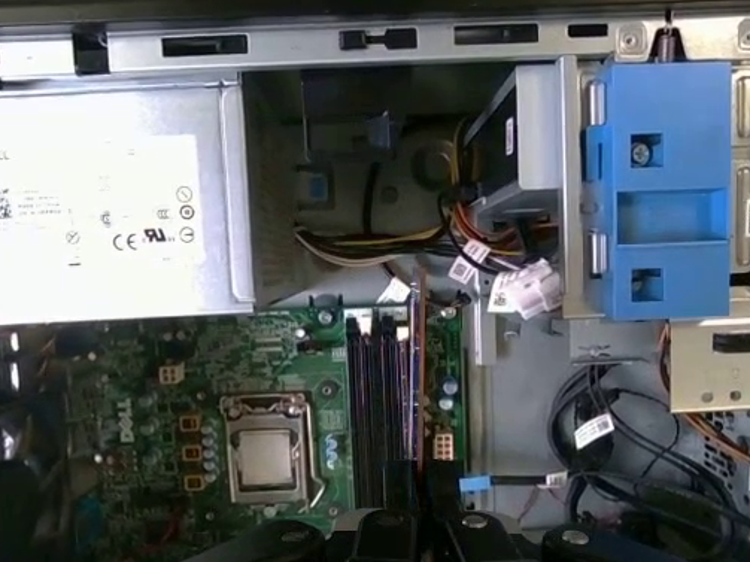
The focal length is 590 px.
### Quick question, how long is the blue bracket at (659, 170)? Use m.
0.081 m

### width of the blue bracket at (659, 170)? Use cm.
4.3 cm

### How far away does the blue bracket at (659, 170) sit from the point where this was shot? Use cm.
18.8 cm

